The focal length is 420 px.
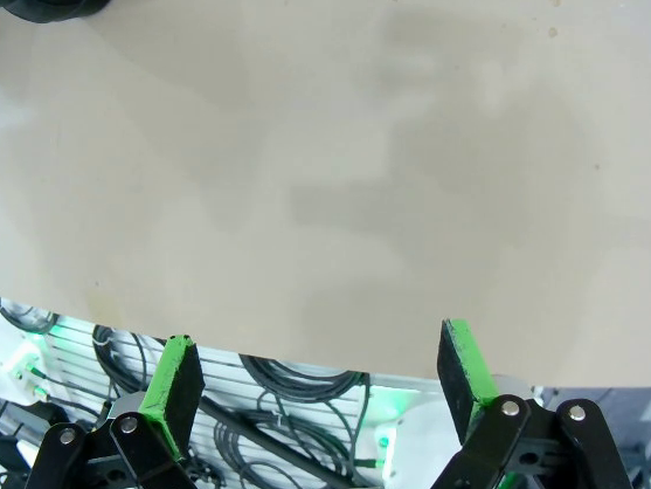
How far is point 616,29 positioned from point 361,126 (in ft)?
0.591

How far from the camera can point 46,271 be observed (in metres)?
0.386

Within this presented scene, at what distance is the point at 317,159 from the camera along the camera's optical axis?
27.4cm

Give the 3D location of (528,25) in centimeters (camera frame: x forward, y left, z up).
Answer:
(20.8, -12.2, 13.0)

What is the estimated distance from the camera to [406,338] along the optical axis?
314mm

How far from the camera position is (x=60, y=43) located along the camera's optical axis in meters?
0.277

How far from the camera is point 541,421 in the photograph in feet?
0.280

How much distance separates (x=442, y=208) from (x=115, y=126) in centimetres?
25.3

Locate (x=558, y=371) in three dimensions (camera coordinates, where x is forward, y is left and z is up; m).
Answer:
(0.295, -0.187, -0.102)

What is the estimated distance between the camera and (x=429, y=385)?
500 mm

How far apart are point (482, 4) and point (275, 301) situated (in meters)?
0.256

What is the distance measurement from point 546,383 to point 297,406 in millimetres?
366

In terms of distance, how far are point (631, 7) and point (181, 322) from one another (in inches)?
16.75

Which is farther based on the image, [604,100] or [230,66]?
[230,66]

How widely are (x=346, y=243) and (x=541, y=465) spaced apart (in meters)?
0.221

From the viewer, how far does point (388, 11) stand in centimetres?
22.5

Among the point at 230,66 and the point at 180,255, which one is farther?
the point at 180,255

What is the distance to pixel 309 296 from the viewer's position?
31.8cm

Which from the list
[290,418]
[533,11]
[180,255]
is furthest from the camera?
[290,418]

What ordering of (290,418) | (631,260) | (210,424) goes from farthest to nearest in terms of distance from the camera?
(210,424)
(290,418)
(631,260)

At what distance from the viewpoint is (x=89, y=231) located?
0.346 m

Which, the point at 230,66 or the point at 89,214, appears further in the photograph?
the point at 89,214

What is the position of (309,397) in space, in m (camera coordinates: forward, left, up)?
(0.543, 0.021, -0.204)
